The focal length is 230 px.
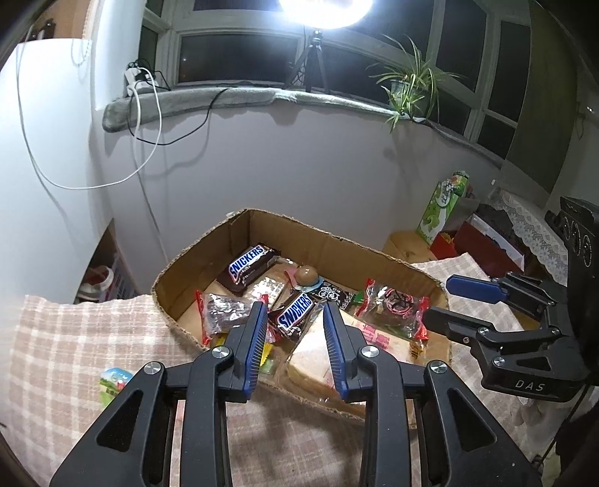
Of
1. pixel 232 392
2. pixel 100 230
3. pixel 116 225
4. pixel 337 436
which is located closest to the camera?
pixel 232 392

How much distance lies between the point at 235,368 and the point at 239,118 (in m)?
0.533

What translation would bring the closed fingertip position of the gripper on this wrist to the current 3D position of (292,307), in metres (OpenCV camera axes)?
(-0.002, 0.020, 0.081)

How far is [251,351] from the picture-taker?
8.0 cm

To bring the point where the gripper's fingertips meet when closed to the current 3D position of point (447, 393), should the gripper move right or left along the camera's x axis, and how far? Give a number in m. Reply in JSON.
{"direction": "right", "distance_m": 0.049}

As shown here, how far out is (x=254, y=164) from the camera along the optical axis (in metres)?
0.550

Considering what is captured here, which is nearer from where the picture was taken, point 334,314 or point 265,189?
point 334,314

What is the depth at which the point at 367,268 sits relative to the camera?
257 millimetres

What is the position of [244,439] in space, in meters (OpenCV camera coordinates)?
(-0.042, 0.158, 0.139)

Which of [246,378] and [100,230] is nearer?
[246,378]

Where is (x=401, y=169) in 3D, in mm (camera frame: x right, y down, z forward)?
(346, -259, 666)

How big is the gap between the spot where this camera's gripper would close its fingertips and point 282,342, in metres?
0.081

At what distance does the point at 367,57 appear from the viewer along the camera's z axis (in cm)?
97.1

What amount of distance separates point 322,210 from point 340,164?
0.156 meters

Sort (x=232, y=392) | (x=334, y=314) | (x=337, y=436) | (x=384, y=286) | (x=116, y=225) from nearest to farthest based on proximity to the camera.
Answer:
(x=232, y=392), (x=334, y=314), (x=337, y=436), (x=384, y=286), (x=116, y=225)

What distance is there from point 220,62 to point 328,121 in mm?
889

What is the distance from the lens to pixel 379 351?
0.077m

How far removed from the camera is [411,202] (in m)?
0.773

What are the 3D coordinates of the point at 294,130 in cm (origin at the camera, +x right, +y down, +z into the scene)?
(-0.1, -29.3, 51.5)

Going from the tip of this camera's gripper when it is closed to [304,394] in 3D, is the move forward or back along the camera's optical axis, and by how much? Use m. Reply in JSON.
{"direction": "forward", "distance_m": 0.038}

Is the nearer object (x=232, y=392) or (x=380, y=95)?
(x=232, y=392)

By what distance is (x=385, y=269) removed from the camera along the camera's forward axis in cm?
24.8

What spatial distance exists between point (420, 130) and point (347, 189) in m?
0.318

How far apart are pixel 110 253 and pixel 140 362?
58.7 cm

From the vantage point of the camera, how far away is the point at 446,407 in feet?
0.149

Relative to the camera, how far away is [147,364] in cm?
6.3

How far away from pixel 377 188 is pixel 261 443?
28.48 inches
